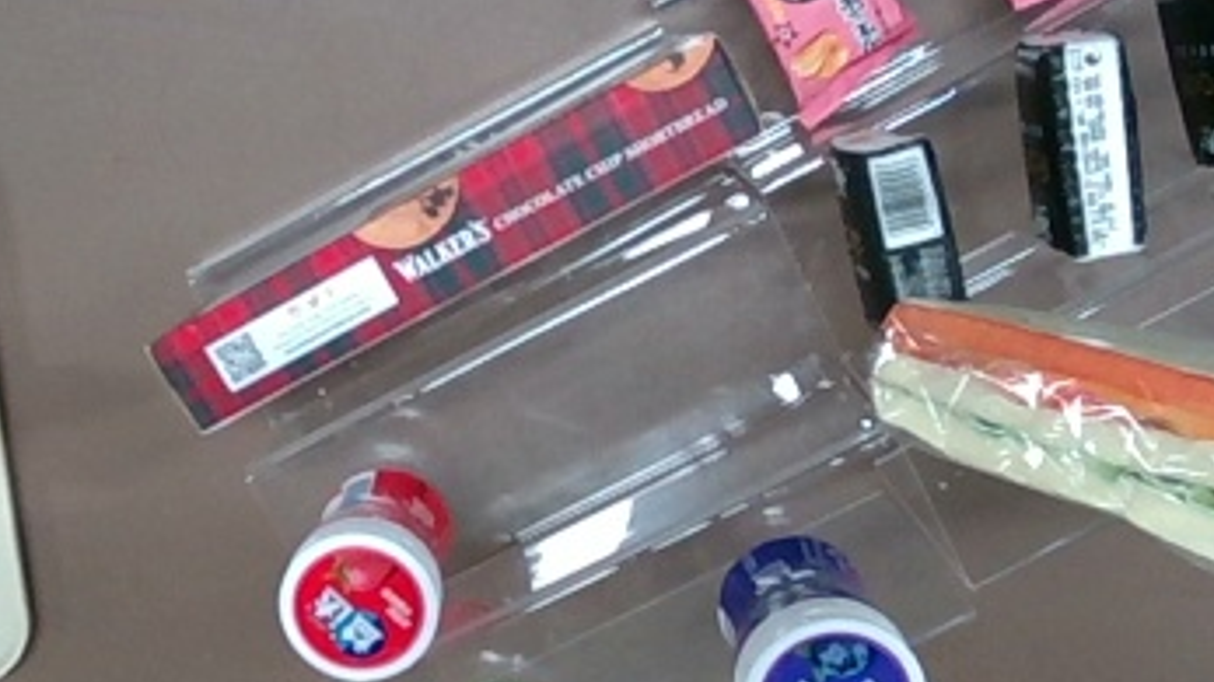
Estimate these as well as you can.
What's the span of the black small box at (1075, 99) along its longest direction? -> 7.5 cm
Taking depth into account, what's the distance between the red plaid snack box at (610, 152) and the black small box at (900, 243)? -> 10.7 cm
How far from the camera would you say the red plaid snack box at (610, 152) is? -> 48.4 cm
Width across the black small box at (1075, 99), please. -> 3.5 cm
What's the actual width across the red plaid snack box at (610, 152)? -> 4.1 cm
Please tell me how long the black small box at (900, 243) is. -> 5.7 cm
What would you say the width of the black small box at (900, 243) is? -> 3.4 cm
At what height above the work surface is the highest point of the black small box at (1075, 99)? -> 14.8 cm
